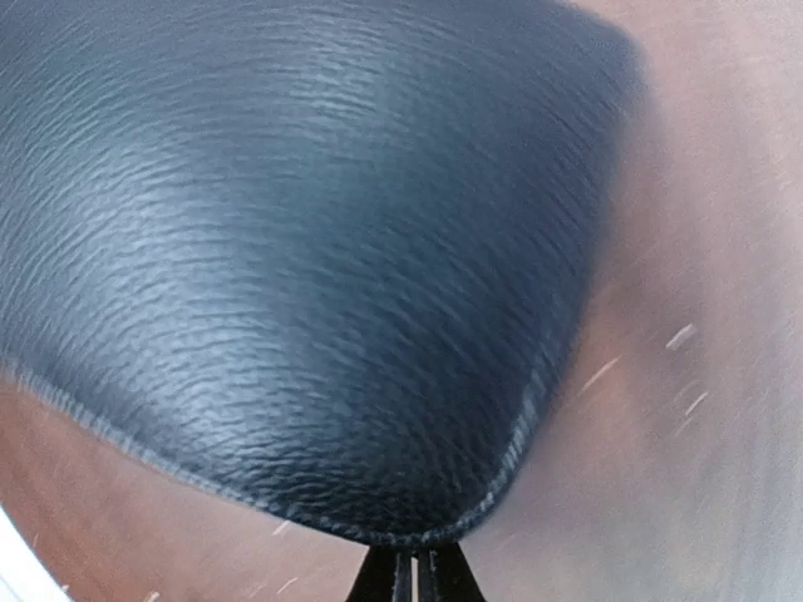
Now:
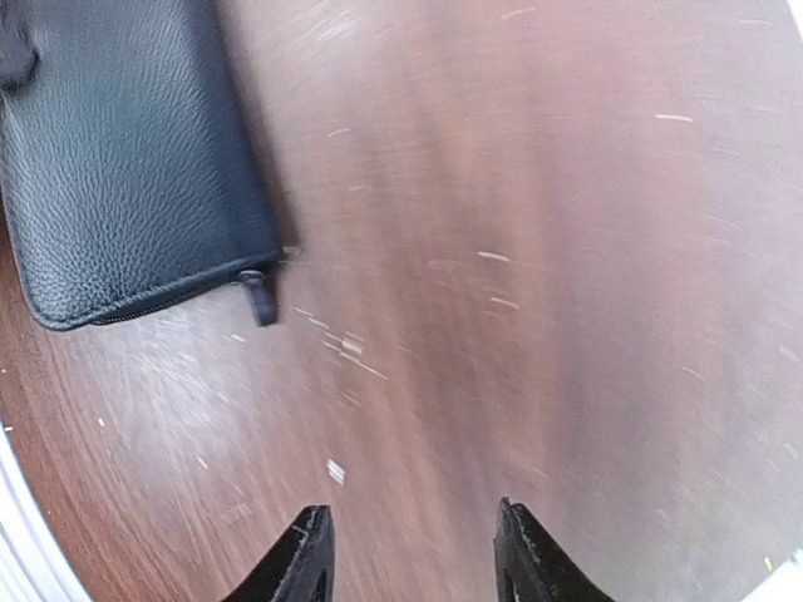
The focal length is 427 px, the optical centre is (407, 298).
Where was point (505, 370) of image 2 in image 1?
[690, 484]
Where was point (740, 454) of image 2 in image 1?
out of view
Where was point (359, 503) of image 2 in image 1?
out of view
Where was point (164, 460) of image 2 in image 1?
out of view
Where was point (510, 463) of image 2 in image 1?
[685, 579]
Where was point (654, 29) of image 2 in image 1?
out of view
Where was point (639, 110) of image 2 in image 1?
out of view
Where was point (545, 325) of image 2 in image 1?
[747, 408]
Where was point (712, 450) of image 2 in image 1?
out of view
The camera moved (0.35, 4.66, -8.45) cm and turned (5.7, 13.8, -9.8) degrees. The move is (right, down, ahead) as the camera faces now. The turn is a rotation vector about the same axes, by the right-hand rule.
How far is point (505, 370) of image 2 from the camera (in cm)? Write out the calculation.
In image 1: (690, 484)
Lens distortion: too large to triangulate
Depth by eye ≈ 19.8 cm
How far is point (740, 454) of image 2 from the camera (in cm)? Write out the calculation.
In image 1: out of view, so can't triangulate
Depth by eye ≈ 25.1 cm
